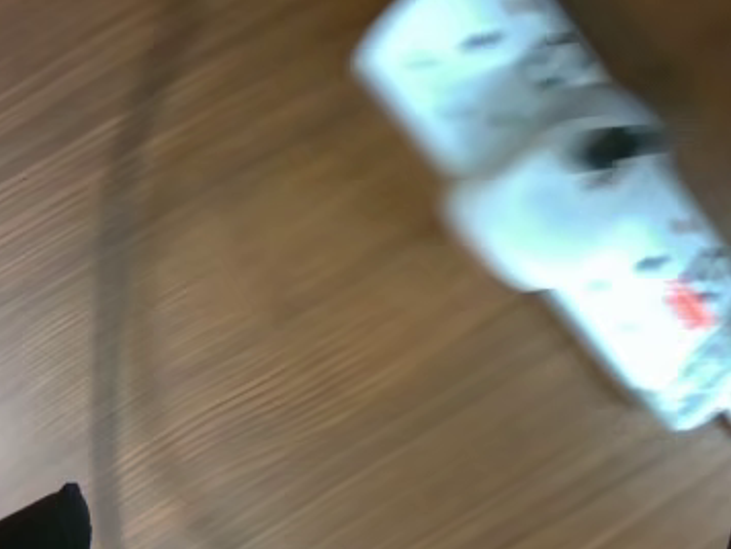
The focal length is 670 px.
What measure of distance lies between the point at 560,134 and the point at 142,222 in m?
0.157

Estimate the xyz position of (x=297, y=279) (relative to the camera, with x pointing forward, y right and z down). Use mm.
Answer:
(269, -26, 2)

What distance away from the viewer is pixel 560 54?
0.245m

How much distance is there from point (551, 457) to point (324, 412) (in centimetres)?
10.5

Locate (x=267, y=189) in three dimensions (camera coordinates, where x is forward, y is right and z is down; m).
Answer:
(0.263, -0.038, -0.033)

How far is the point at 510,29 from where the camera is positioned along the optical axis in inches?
9.48

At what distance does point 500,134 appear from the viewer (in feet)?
0.776

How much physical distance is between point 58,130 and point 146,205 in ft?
0.133

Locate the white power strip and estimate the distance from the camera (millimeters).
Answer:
[480, 62], 238 millimeters

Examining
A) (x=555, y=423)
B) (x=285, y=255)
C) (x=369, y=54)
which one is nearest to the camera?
(x=369, y=54)

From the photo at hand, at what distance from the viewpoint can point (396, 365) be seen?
0.279 metres

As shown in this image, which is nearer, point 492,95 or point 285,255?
point 492,95

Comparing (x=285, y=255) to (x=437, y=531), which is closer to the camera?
(x=285, y=255)

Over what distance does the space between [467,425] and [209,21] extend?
19.2 centimetres

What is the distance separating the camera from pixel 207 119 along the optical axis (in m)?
0.257

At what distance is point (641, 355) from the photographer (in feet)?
0.877

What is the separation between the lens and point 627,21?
0.877 feet

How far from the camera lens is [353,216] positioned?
268mm
